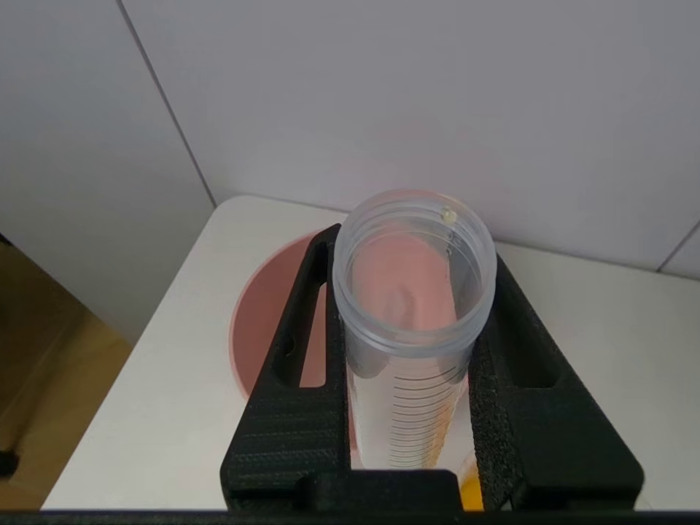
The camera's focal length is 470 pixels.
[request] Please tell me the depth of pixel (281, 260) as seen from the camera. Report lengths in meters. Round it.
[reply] 0.32m.
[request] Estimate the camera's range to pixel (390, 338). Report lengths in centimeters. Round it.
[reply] The camera is 9cm from pixel (390, 338).
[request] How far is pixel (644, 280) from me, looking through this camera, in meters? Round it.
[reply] Estimated at 0.36m.
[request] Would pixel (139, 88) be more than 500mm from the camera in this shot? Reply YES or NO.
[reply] NO
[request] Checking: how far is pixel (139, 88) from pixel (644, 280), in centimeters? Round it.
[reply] 42cm
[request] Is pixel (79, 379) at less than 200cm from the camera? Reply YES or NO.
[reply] YES
